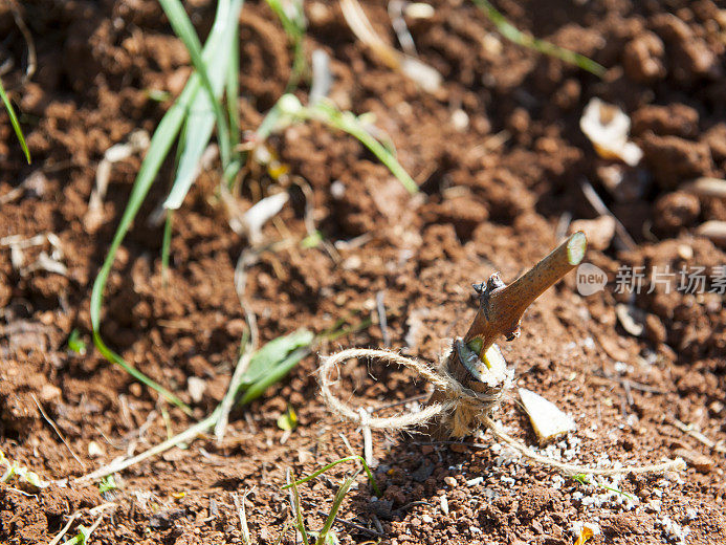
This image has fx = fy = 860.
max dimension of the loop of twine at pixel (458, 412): 12.2 centimeters.
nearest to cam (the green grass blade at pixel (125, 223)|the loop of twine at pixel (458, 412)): The loop of twine.
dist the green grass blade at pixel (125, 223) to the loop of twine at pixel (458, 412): 15.1 centimeters.
